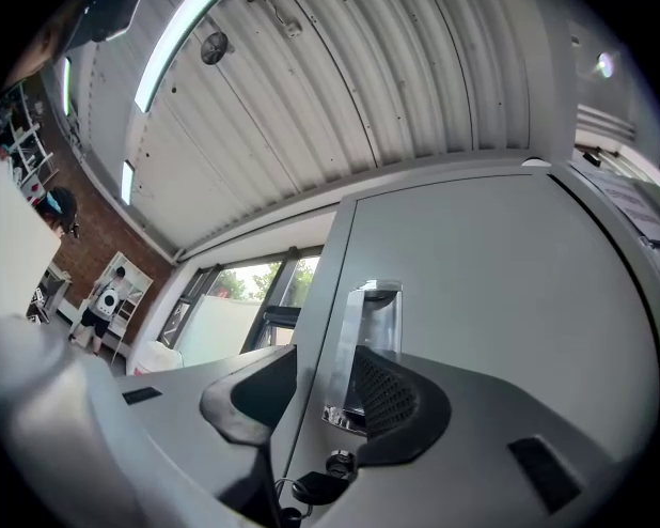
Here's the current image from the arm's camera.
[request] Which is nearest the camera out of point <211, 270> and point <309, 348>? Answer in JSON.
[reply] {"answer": "point <309, 348>"}
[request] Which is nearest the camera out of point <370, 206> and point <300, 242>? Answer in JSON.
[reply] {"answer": "point <370, 206>"}
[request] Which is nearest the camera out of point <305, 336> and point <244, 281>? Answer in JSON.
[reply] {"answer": "point <305, 336>"}
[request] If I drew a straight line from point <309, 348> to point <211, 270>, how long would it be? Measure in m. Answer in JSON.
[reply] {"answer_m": 2.93}
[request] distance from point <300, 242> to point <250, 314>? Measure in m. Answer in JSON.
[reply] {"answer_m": 0.83}
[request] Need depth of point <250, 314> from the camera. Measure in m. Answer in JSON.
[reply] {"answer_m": 1.37}
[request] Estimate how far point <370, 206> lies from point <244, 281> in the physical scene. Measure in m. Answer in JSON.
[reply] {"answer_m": 1.95}
